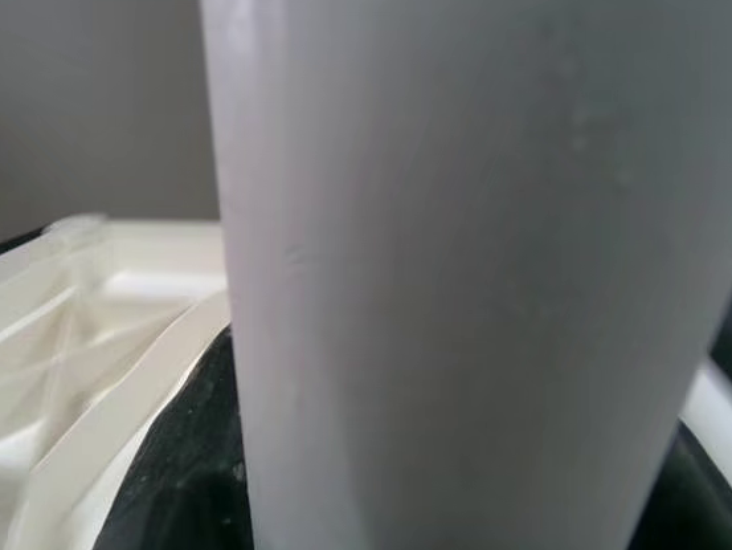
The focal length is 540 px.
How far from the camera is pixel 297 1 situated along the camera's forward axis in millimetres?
41

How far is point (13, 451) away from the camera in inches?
10.46

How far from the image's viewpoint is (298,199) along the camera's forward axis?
48 millimetres

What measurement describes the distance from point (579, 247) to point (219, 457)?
0.044 metres

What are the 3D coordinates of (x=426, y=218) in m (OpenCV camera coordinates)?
(0.005, -0.005, 0.044)

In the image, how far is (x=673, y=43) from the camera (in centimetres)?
3.9

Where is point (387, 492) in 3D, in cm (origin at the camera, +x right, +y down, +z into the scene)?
(0.2, 2.3, 5.7)

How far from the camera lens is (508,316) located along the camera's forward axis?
0.047 meters

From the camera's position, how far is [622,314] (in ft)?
0.159

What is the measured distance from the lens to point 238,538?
6.1cm

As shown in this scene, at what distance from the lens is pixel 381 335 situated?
0.163ft

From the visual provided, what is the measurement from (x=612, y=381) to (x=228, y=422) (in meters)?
0.042

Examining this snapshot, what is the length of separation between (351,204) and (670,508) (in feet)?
0.175

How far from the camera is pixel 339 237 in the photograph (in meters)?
0.047

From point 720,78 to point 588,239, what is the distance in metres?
0.015

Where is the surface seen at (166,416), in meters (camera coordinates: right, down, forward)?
(-0.025, 0.017, 0.065)

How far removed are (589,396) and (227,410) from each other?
40mm
